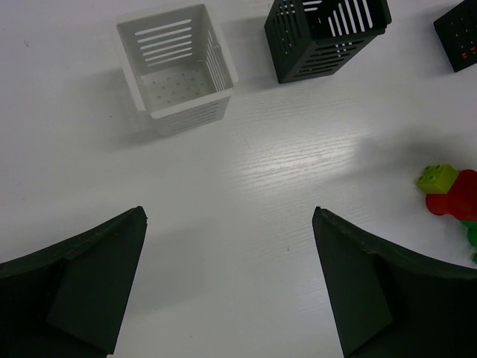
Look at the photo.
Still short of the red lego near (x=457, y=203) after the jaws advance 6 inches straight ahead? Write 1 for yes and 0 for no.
0
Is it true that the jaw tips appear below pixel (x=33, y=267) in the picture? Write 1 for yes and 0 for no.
0.
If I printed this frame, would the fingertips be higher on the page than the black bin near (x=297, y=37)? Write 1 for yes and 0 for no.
0.
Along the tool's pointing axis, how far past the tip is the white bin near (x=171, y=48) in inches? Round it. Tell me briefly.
8 inches from the fingertips.
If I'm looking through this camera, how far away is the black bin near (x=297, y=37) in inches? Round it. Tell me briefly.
The depth is 11 inches.
